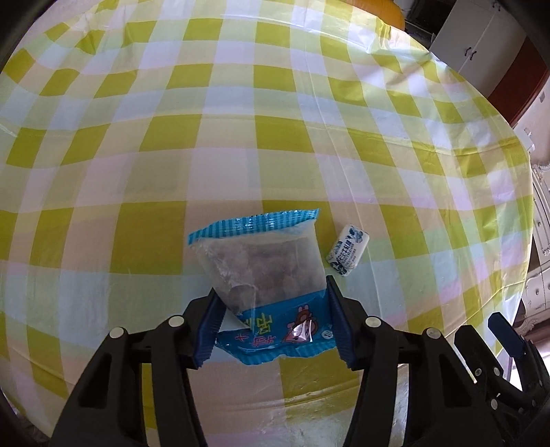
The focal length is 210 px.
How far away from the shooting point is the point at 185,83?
203mm

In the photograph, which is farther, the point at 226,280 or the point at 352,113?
the point at 352,113

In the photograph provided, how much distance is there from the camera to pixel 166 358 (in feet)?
0.173

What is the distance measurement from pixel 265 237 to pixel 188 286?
0.063 meters

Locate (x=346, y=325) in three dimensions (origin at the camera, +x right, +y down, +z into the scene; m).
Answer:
(0.028, 0.038, 0.074)

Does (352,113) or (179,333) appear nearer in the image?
(179,333)

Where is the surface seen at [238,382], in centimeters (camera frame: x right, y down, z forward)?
(-2.3, 9.4, 10.4)

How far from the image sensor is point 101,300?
0.334ft

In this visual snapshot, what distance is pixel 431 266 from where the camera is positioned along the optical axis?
6.78 inches

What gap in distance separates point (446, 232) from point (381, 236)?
11.9 centimetres

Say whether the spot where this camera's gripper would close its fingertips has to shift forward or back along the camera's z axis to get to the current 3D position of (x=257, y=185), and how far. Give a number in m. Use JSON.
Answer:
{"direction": "forward", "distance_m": 0.036}

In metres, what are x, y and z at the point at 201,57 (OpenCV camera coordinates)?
(-0.105, -0.242, 0.213)

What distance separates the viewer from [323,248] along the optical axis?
0.505 ft

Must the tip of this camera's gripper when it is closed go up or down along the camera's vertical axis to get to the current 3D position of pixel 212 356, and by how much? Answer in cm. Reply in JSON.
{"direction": "down", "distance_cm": 4.3}

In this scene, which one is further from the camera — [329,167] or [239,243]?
[329,167]

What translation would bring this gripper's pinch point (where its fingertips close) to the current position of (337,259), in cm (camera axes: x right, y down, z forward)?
(4.2, -1.4, 0.9)

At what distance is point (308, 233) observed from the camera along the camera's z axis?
110 millimetres

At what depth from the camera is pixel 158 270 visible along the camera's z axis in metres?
0.122

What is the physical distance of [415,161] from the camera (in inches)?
9.26

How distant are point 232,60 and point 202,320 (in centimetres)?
31.3

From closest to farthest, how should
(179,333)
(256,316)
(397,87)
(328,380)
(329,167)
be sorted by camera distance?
1. (179,333)
2. (256,316)
3. (328,380)
4. (329,167)
5. (397,87)

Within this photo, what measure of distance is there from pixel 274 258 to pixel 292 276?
0.040ft

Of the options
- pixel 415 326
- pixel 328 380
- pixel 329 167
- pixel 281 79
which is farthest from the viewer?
pixel 281 79

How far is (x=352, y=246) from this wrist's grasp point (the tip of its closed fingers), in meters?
0.060

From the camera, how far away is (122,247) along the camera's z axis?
12.1 centimetres

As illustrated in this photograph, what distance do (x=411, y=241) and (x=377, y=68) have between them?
318mm

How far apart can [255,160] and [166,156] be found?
0.080 meters
